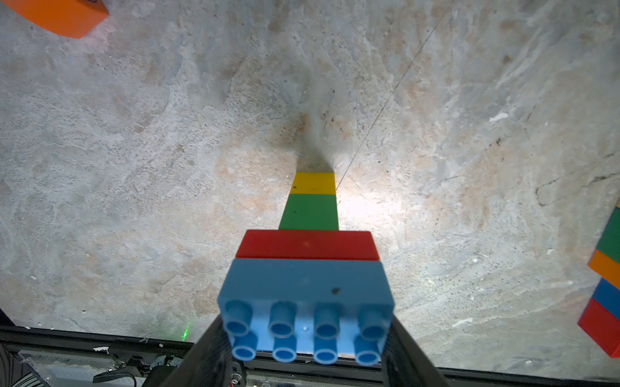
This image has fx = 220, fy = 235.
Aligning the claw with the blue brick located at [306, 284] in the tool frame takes 0.0 cm right and 2.4 cm up.
